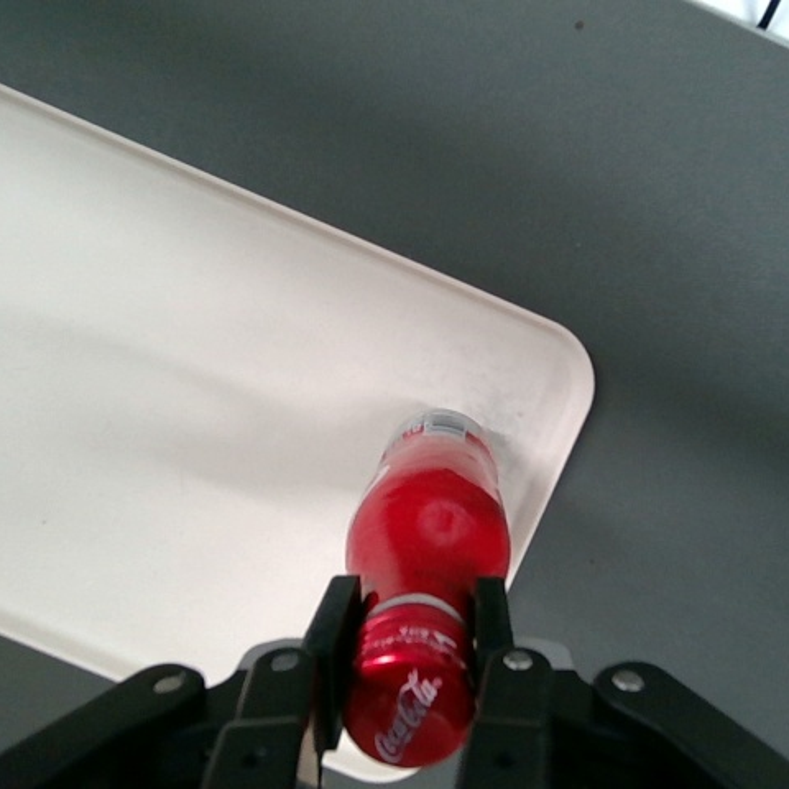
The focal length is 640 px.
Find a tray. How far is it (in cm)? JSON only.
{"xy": [168, 369], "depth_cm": 33.5}
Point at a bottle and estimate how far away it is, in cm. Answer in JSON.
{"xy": [428, 530], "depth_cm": 17.3}
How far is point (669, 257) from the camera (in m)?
0.332
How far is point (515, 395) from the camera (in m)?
0.336
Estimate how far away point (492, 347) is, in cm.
33.4
